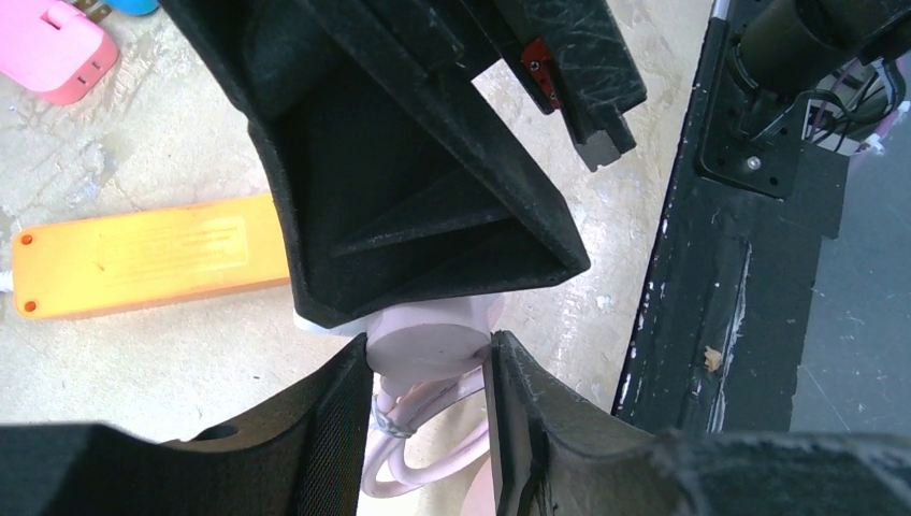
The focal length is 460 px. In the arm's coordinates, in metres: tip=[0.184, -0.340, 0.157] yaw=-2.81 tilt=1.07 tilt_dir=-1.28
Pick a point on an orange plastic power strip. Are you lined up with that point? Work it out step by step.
Orange plastic power strip: pixel (162, 257)
Where the gripper would land if lowered straight down: (437, 337)
Offset right in the picture ≈ -0.148 m
Offset up in the picture ≈ 0.048 m
Picture right, in the arm's axes = (cos(yaw), sin(yaw)) = (cos(-2.81), sin(-2.81)) = (-0.946, -0.326)
Picture up, in the arm's axes = (-sin(yaw), cos(yaw)) = (0.326, -0.946)
Move = offset right * picture right + offset up * picture up = -0.148 * (-0.946, -0.326) + 0.048 * (0.326, -0.946) = (0.156, 0.003) m
Target = tip + move = (0.184, -0.340) + (0.156, 0.003) = (0.340, -0.337) m
Distance to move = sqrt(0.156^2 + 0.003^2) = 0.156 m
Lined up (within 0.02 m)? 0.156 >= 0.02, so no
